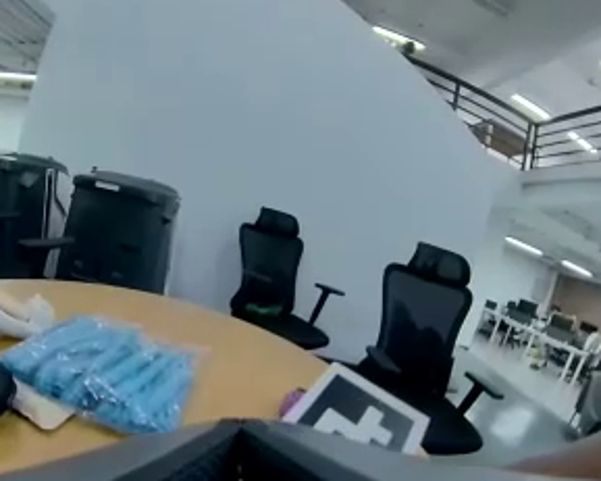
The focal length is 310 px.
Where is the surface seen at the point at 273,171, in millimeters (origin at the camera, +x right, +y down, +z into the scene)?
(-188, -500, 2256)

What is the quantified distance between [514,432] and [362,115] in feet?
11.058

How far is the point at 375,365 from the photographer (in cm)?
122.9

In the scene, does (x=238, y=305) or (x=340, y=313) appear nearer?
(x=238, y=305)

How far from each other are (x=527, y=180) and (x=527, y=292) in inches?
118.56

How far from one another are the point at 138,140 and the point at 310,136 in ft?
4.147

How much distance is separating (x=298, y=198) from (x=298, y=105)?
69.4 cm

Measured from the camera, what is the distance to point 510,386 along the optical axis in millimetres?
4187

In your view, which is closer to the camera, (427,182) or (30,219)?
(30,219)

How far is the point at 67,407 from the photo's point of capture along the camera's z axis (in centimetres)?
28.1

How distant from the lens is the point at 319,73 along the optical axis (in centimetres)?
226.4

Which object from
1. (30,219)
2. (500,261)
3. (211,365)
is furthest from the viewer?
(500,261)

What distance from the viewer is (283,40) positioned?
219.3cm

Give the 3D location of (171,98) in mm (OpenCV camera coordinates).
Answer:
(-903, -1053, 2069)

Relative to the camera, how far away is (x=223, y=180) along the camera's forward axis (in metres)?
2.186

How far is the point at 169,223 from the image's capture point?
167.3 centimetres

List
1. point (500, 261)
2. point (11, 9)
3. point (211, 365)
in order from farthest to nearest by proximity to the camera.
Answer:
point (500, 261) → point (11, 9) → point (211, 365)

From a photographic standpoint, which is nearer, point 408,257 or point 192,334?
point 192,334

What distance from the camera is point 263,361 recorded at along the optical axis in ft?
2.085

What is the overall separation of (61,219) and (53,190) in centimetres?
23.8

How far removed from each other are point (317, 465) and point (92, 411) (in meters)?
0.361

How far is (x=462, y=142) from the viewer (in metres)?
2.546

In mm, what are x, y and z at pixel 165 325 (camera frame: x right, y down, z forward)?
(-302, 193, 645)
